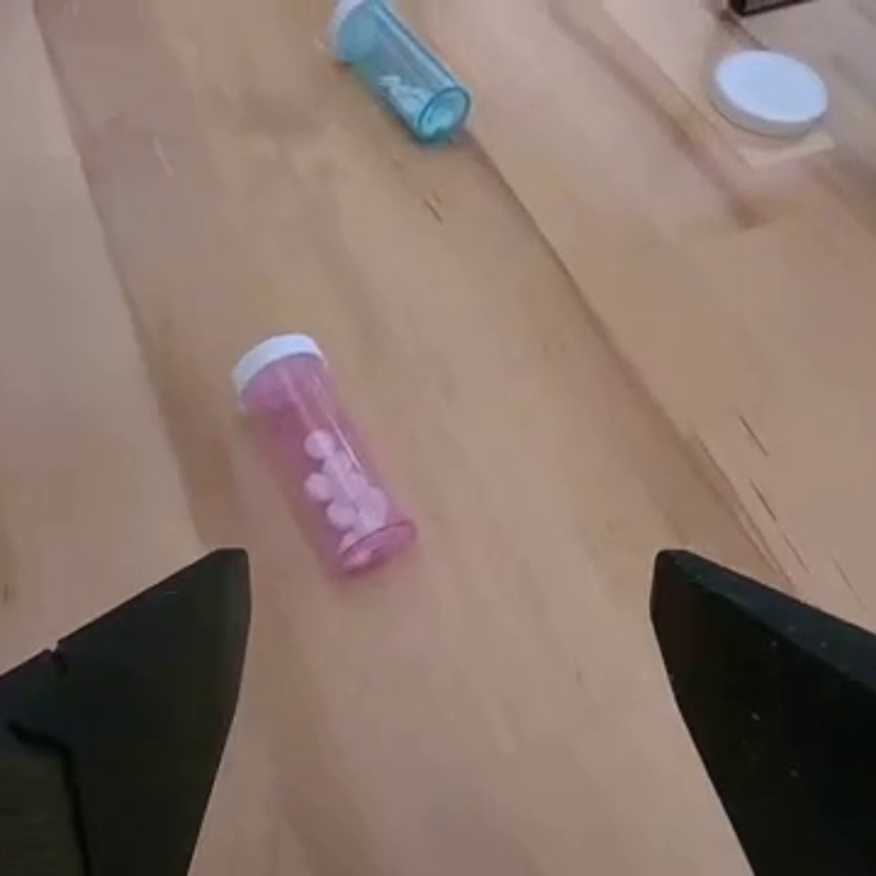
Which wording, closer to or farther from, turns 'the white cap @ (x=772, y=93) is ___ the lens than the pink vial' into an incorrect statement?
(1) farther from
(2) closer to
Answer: (2)
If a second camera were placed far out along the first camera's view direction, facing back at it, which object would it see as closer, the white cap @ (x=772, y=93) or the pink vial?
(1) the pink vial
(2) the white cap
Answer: (2)
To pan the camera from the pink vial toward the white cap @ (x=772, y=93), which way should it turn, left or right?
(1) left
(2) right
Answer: (2)
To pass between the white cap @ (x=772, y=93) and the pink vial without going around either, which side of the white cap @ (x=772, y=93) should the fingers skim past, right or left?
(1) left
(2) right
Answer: (1)
